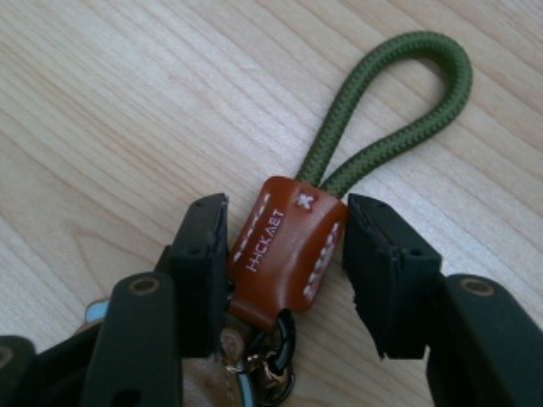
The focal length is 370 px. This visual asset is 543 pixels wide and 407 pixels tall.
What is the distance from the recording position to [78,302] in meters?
0.107

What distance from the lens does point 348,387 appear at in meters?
0.108

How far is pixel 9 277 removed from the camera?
4.22 inches

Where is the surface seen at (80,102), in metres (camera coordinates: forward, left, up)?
(0.114, 0.061, 0.032)

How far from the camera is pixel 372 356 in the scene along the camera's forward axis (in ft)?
0.357

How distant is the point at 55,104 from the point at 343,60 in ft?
0.306

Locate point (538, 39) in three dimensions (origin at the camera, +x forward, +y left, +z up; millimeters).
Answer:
(122, -86, 53)

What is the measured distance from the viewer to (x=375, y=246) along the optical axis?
77 mm

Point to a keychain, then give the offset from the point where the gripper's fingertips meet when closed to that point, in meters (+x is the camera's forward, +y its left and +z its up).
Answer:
[282, 255], offset (-0.017, 0.001, -0.005)

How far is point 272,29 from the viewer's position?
0.119 m

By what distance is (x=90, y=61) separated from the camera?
4.56 inches

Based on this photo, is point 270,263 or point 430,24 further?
point 430,24

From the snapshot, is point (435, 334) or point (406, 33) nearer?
point (435, 334)

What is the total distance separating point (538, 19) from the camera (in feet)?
0.405

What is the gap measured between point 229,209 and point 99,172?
0.042 metres

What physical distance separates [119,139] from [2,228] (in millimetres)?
45

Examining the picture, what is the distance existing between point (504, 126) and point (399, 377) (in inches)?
3.30

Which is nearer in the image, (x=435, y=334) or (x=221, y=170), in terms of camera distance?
(x=435, y=334)
